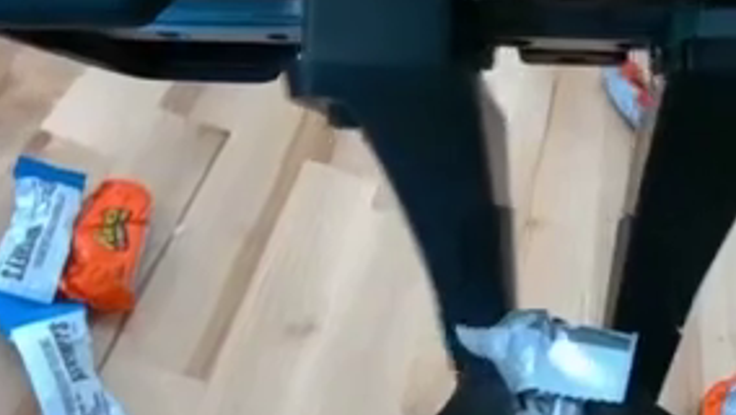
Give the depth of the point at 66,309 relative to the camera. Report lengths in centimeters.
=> It's roughly 37.5 cm from the lens.
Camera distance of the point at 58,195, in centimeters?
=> It's about 41.0 cm away.
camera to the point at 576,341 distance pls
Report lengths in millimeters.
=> The point at 576,341 sits about 102 mm away.
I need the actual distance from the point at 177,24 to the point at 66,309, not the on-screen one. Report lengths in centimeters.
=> About 26.3 cm apart.
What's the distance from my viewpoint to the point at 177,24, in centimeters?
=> That's 14.2 cm.
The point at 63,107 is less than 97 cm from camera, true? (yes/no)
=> Yes.
